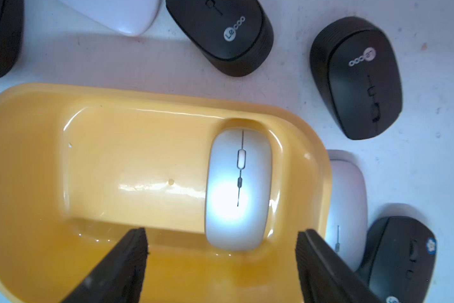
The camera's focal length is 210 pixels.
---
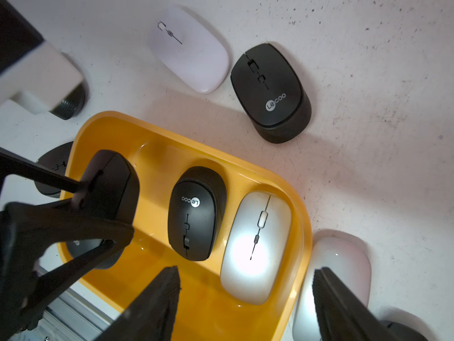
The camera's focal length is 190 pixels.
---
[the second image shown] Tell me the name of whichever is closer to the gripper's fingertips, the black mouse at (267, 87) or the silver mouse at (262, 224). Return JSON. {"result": "silver mouse"}
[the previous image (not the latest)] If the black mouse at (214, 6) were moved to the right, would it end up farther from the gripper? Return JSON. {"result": false}
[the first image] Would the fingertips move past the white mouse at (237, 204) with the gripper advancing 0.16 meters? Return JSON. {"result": true}
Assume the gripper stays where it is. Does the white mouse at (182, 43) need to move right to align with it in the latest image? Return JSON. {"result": true}
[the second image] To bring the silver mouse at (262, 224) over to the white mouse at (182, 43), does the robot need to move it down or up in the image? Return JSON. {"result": "up"}
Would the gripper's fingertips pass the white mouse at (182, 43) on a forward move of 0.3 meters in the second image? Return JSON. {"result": true}
